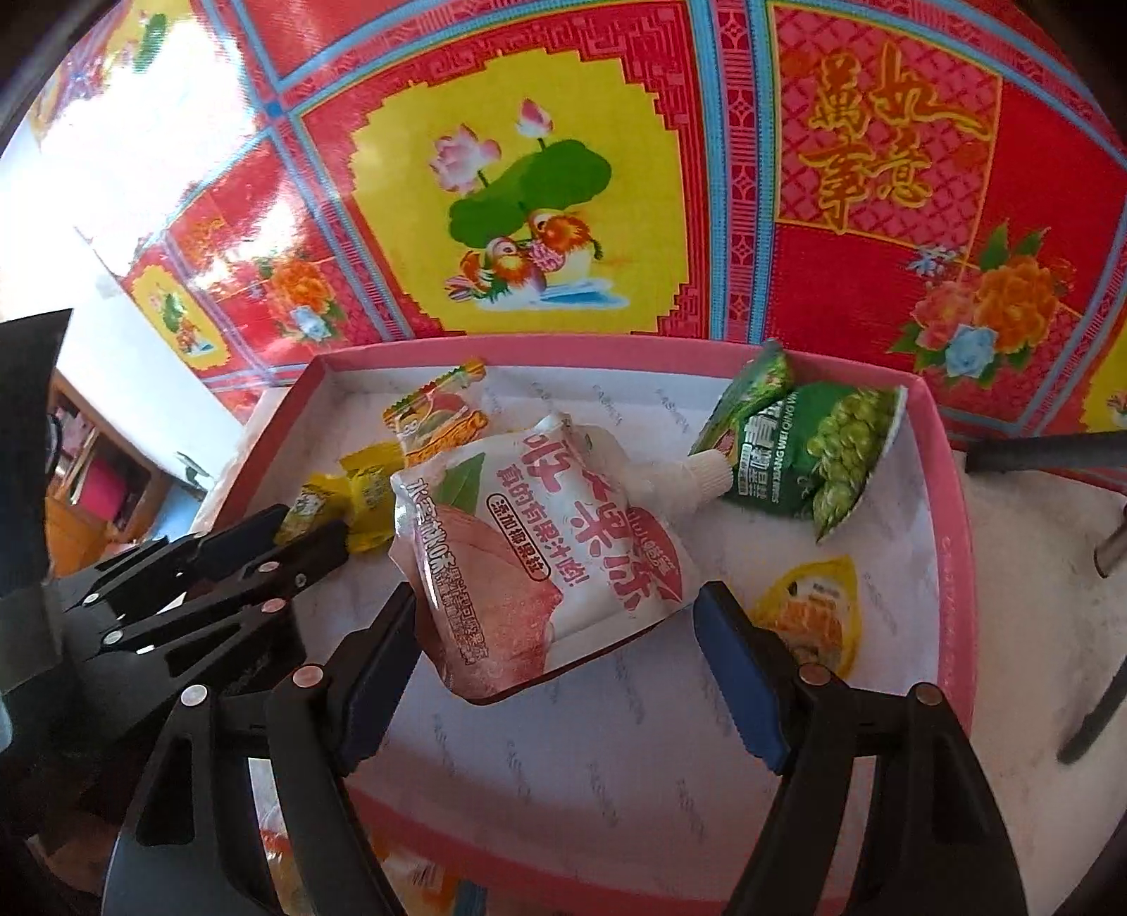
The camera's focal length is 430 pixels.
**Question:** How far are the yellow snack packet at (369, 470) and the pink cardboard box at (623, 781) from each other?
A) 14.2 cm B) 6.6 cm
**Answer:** A

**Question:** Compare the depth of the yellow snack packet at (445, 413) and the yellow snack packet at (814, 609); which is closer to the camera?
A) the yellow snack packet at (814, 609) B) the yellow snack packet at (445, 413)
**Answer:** A

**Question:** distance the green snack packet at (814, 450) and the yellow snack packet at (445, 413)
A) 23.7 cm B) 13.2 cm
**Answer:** B

